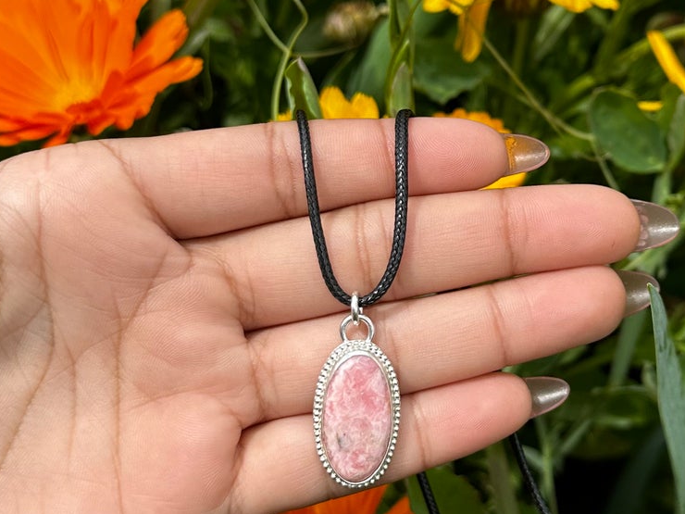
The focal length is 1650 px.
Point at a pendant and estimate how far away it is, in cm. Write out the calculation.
Pixel: (357, 408)
Opposite edges: (354, 489), (357, 297)
Size in pixels = sqrt((357 - 354)^2 + (489 - 297)^2) = 192 px
Real size ≈ 3.6 cm
Depth = focal length * real size / size in pixels = 1650 * 3.6 / 192 = 30.9 cm
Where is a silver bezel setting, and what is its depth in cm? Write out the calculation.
Pixel: (394, 408)
Opposite edges: (355, 489), (359, 341)
Size in pixels = sqrt((359 - 355)^2 + (489 - 341)^2) = 148 px
Real size ≈ 2.9 cm
Depth = focal length * real size / size in pixels = 1650 * 2.9 / 148 = 32.3 cm
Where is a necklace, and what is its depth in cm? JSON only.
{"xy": [366, 462], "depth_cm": 31.0}
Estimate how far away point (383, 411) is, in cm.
31.3
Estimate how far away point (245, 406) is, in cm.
32.8
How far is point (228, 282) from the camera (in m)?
0.334
